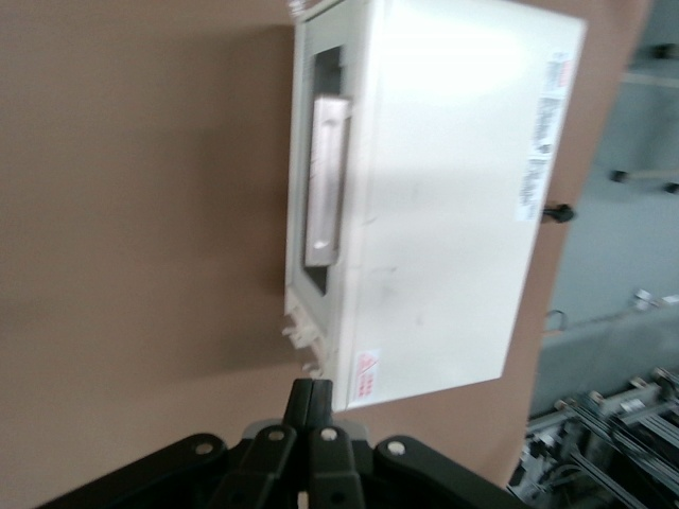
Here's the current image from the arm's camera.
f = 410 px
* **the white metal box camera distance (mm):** 318
